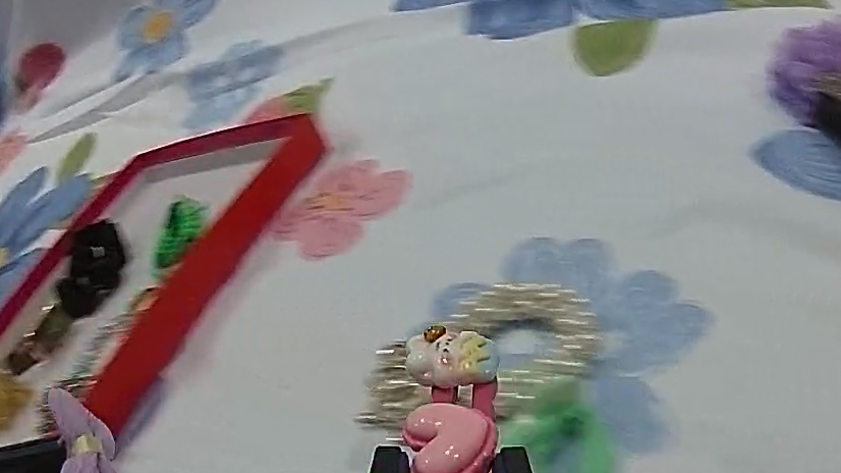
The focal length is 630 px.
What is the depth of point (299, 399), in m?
0.248
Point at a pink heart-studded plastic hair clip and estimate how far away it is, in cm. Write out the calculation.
Pixel: (450, 438)
Edges: (410, 457), (493, 457)
Size in the image = 493 - 410 = 83 px
Physical size ≈ 1.6 cm
Distance from the camera = focal length * physical size / size in the image = 630 * 1.6 / 83 = 12.1 cm
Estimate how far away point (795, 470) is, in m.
0.160
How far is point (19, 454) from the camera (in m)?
0.159
